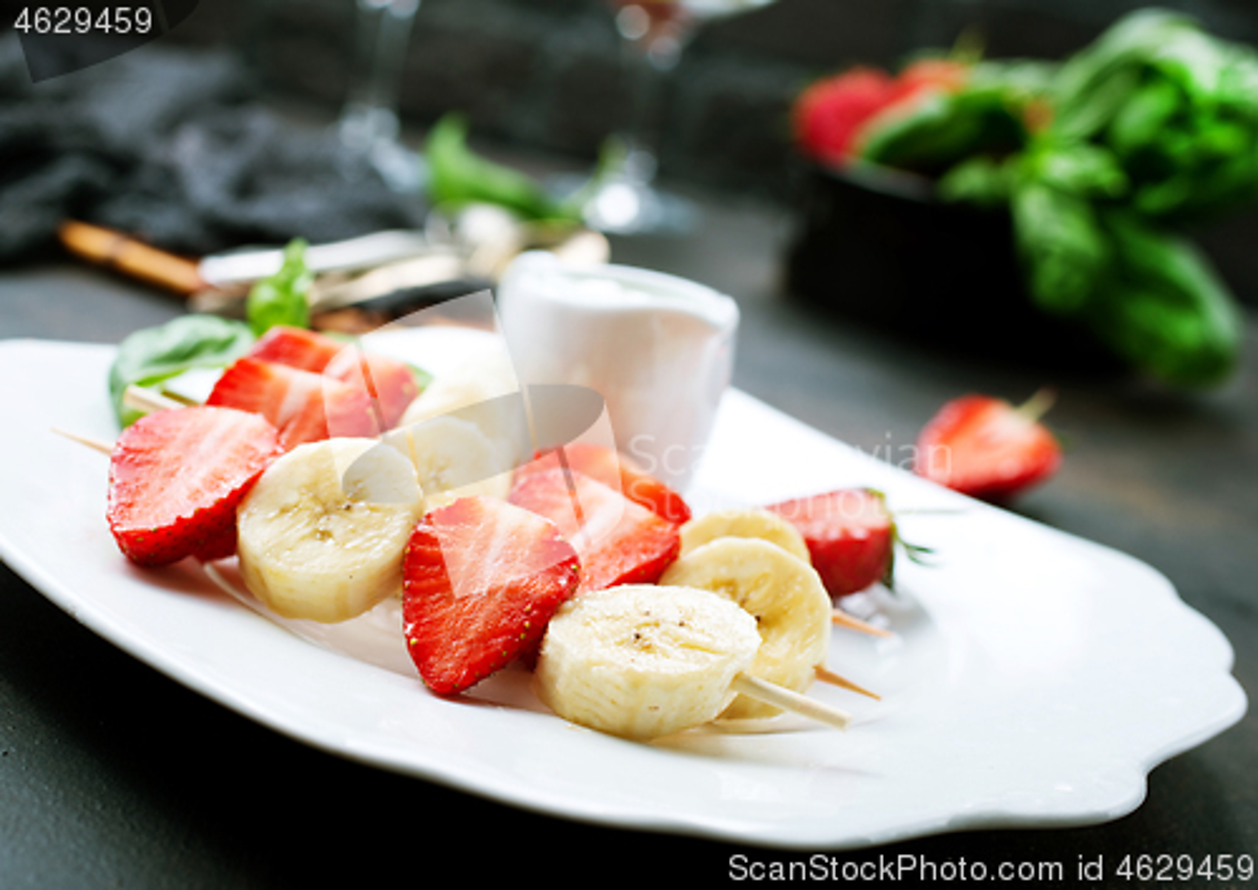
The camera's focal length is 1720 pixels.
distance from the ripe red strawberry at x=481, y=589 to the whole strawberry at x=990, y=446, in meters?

Around 0.198 m.

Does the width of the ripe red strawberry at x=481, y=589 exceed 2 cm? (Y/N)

Y.

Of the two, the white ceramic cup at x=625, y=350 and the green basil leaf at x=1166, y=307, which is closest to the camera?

The white ceramic cup.

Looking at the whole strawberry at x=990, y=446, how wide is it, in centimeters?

Around 2.6 cm.

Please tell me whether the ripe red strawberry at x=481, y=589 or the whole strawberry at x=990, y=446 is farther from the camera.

The whole strawberry.

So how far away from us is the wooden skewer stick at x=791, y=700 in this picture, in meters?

Around 0.261 m.

